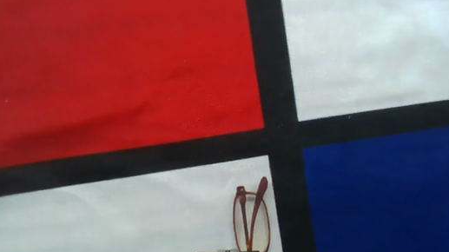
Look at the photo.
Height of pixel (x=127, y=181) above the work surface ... 0 mm.
